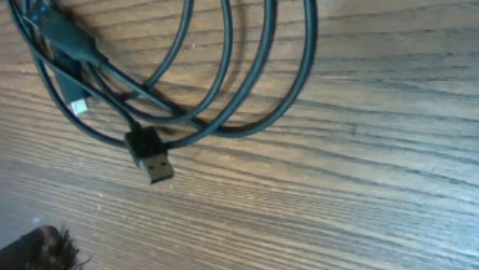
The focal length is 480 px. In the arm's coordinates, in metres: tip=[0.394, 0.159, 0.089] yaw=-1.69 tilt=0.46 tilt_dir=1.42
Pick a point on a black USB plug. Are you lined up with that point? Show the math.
Black USB plug: at (143, 140)
Going straight down, the gripper lands at: (402, 80)
Offset right in the picture ≈ -0.120 m
Offset up in the picture ≈ -0.052 m
Picture right, in the arm's axes = (cos(yaw), sin(yaw)) = (cos(-1.69), sin(-1.69)) = (-0.119, -0.993)
Picture up, in the arm's axes = (-sin(yaw), cos(yaw)) = (0.993, -0.119)
Move = offset right × picture right + offset up × picture up = -0.120 × (-0.119, -0.993) + (-0.052) × (0.993, -0.119) = (-0.037, 0.125) m
Goal = tip + move = (0.394, 0.159) + (-0.037, 0.125) = (0.357, 0.284) m
Distance to move = √((-0.037)² + 0.125²) = 0.130 m
Lined up (within 0.02 m)? 0.130 ≥ 0.02, so no
